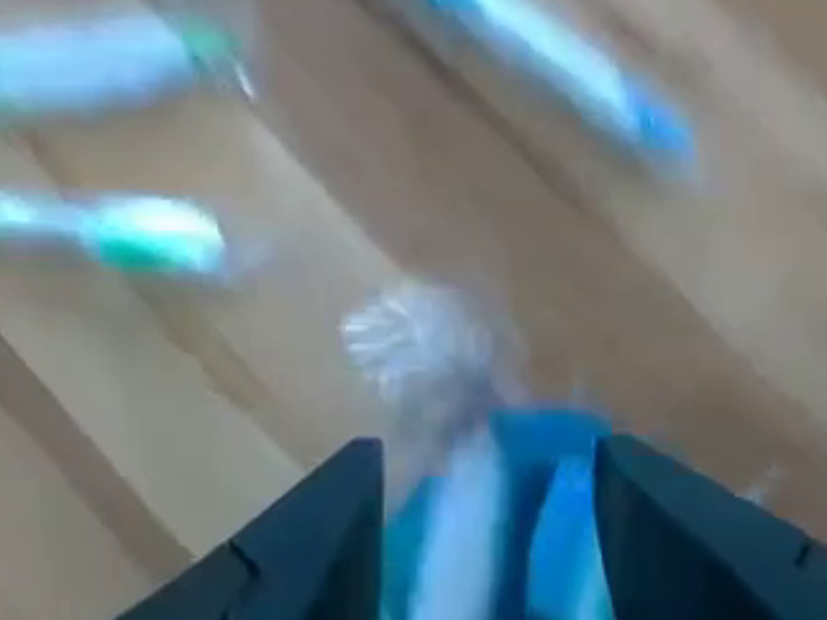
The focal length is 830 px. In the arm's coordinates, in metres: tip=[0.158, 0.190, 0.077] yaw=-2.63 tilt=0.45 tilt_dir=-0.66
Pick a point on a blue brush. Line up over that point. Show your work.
Blue brush: pixel (490, 534)
Spot straight below the gripper: (539, 417)
Offset right in the image ~ -0.011 m
Offset up in the image ~ -0.027 m
Image right, in the arm's axes = (cos(yaw), sin(yaw)) = (cos(-2.63), sin(-2.63)) = (-0.872, -0.490)
Image up, in the arm's axes = (-sin(yaw), cos(yaw)) = (0.490, -0.872)
Move = offset right * image right + offset up * image up = -0.011 * (-0.872, -0.490) + (-0.027) * (0.490, -0.872) = (-0.004, 0.029) m
Goal = tip + move = (0.158, 0.190) + (-0.004, 0.029) = (0.154, 0.219) m
Length of the move = sqrt((-0.004)**2 + 0.029**2) = 0.029 m
Lined up to begin with (within 0.02 m)? 0.029 >= 0.02, so no
